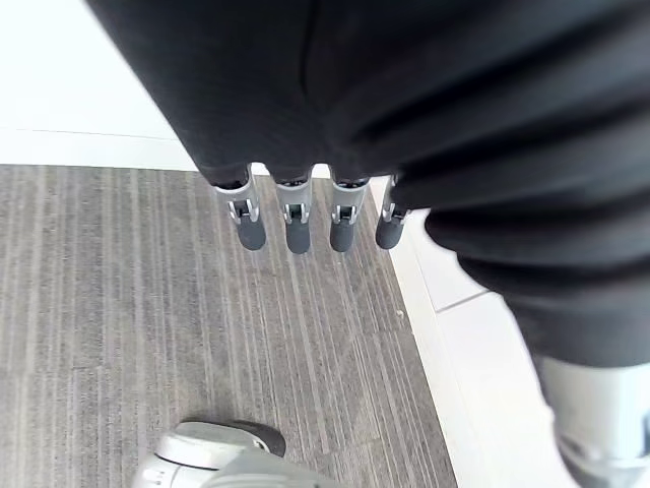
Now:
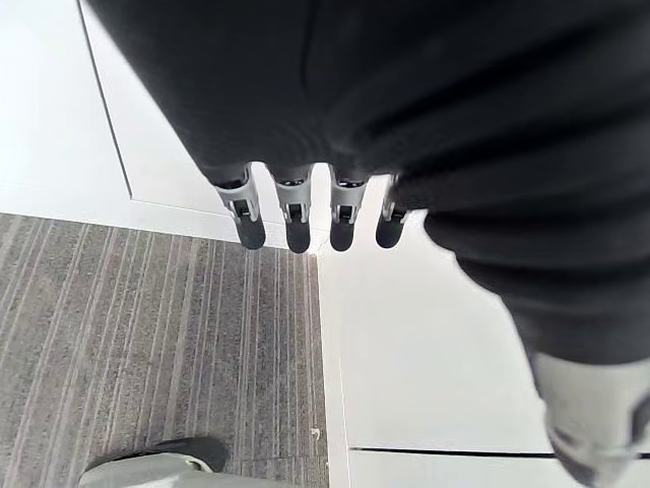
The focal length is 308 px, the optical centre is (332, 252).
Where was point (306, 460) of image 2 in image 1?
[396, 330]
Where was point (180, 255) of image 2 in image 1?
[269, 194]
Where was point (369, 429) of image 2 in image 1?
[449, 294]
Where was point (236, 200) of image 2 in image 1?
on the gripper
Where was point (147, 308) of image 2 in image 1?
hidden
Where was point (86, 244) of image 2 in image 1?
[198, 190]
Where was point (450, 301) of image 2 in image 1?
hidden
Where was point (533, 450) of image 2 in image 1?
hidden
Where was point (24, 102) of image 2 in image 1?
hidden
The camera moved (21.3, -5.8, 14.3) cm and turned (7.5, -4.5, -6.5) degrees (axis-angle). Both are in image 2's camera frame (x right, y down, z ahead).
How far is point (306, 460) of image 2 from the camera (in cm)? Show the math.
In image 1: (396, 330)
Lens distortion: small
Corrected for the turn = (396, 330) rotated by (-7.5, 4.5, 6.5) degrees = (413, 385)
Disparity in x = 413 - 306 = 107 px
Pixels from centre = 413 - 332 = 81 px
Depth = (focal length * move right - pixels from centre * move ahead) / disparity = (308 * 21.3 - 81 * 14.3) / 107 = (6560.4 - 1158.3) / 107 = 5402.1 / 107 = 50.5 cm
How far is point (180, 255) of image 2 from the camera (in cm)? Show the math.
In image 1: (269, 194)
Lens distortion: small
Corrected for the turn = (269, 194) rotated by (-7.5, 4.5, 6.5) degrees = (299, 230)
Disparity in x = 299 - 180 = 119 px
Pixels from centre = 299 - 332 = -33 px
Depth = (focal length * move right - pixels from centre * move ahead) / disparity = (308 * 21.3 - (-33) * 14.3) / 119 = (6560.4 - (-471.9)) / 119 = 7032.3 / 119 = 59.1 cm
